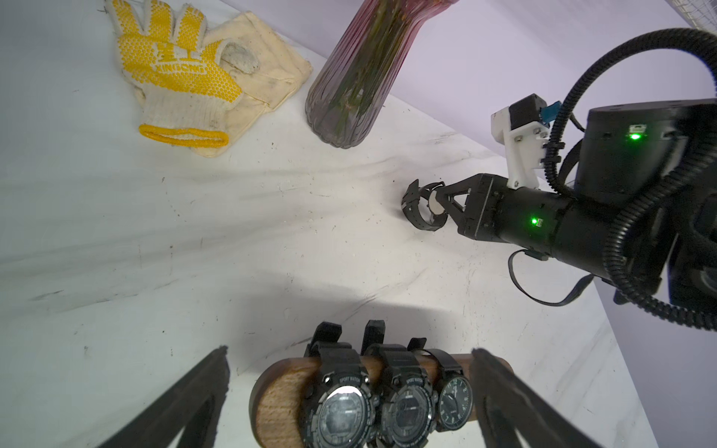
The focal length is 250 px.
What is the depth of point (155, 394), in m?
0.194
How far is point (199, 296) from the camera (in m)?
0.231
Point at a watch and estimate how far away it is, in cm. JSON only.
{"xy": [404, 413], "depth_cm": 18.1}
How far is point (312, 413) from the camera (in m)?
0.150
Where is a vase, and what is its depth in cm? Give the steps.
Position in the image: (357, 77)
Edge pixels: (341, 38), (396, 74)
Size in pixels = sqrt((396 - 341)^2 + (74 - 38)^2) = 66 px
Actual size ≈ 7.5 cm
Distance = focal length * actual size / size in pixels = 250 * 7.5 / 66 = 28.4 cm
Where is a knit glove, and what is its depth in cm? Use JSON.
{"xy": [190, 90], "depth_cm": 27.6}
